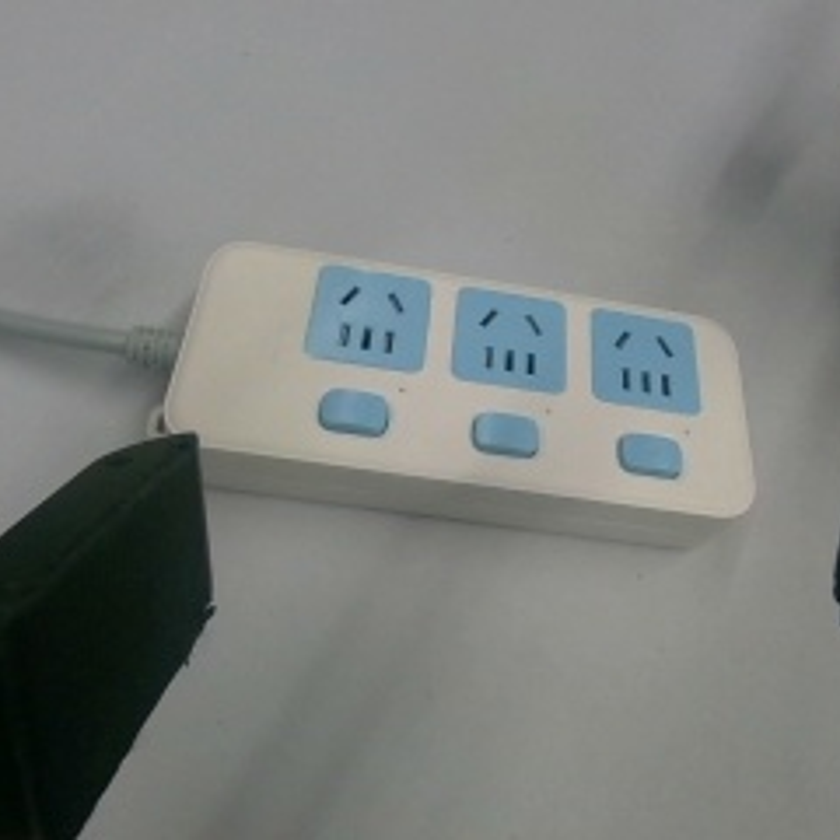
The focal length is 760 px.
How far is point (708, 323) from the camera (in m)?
0.245
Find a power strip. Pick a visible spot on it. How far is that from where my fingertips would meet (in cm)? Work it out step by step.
Where the fingertips would meet: pixel (519, 470), depth ≈ 11.4 cm
Power strip: pixel (390, 390), depth ≈ 21.4 cm
Ahead = object depth − fingertip depth = 21.4 − 11.4 = 10.0 cm
Right of the fingertips ≈ -2.8 cm
Down from the fingertips ≈ -1.6 cm
Distance = √(ahead² + right² + down²) = √(10.0² + (-2.8)² + (-1.6)²) = 10.5 cm
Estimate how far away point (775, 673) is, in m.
0.223
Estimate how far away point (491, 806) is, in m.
0.195
